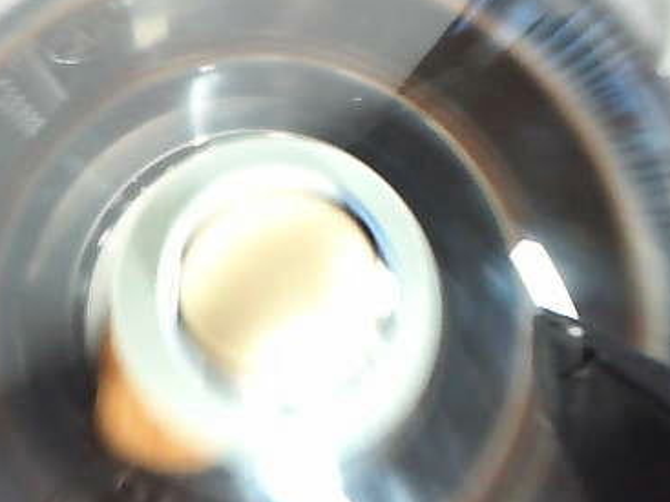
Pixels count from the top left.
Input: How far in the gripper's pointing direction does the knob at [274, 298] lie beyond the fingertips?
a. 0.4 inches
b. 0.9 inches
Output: b
